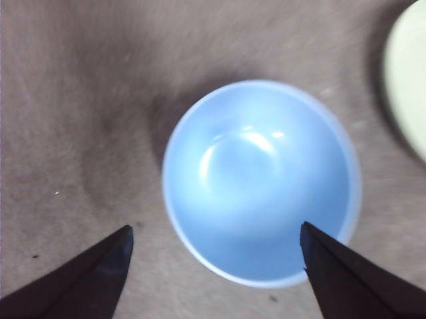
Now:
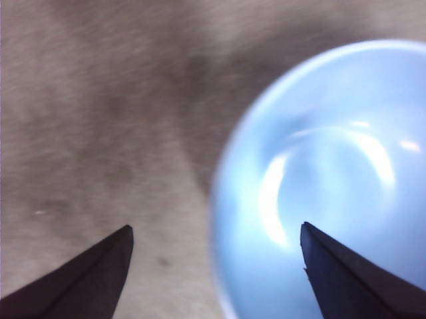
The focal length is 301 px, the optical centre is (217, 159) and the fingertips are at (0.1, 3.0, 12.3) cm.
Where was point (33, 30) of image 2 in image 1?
[57, 80]
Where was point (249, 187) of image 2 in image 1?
[191, 169]
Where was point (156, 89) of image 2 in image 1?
[132, 114]
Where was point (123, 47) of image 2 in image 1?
[112, 90]
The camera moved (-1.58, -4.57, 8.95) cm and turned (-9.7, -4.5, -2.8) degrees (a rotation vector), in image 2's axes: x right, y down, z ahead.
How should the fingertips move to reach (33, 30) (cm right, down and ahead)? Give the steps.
In image 1: (57, 80)
Lens distortion: small
Corrected for the turn = (57, 80) rotated by (9.7, 4.5, 2.8) degrees = (83, 19)
Parallax in x = 83 - 33 = 50 px
Pixels from centre = 83 - 217 = -134 px
Depth = (focal length * move right - pixels from centre * move ahead) / parallax = (301 * (-1.58) - (-134) * 8.95) / 50 = (-475.58 - (-1199.3)) / 50 = 723.72 / 50 = 14.5 cm
Right of the camera = (x - centre x) * depth / focal length = (33 - 217) * 14.5 / 301 = -8.9 cm
Down from the camera = (y - centre y) * depth / focal length = (30 - 159) * 14.5 / 301 = -6.2 cm
Offset = (right, down, depth) - fingertips = (-8.9, -6.2, 14.5) - (0.1, 3.0, 12.3) = (-9.0, -9.2, 2.2) cm
Between the fingers? no
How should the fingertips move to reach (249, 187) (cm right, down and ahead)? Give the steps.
In image 1: (191, 169)
Lens distortion: small
Corrected for the turn = (191, 169) rotated by (9.7, 4.5, 2.8) degrees = (215, 117)
Parallax in y = 117 - 187 = -70 px
Pixels from centre = 117 - 159 = -42 px
Depth = (focal length * move down - pixels from centre * move ahead) / parallax = (301 * (-4.57) - (-42) * 8.95) / (-70) = (-1375.57 - (-375.9)) / (-70) = -999.67 / (-70) = 14.3 cm
Right of the camera = (x - centre x) * depth / focal length = (249 - 217) * 14.3 / 301 = 1.5 cm
Down from the camera = (y - centre y) * depth / focal length = (187 - 159) * 14.3 / 301 = 1.3 cm
Offset = (right, down, depth) - fingertips = (1.5, 1.3, 14.3) - (0.1, 3.0, 12.3) = (1.4, -1.7, 2.0) cm
Between the fingers? no
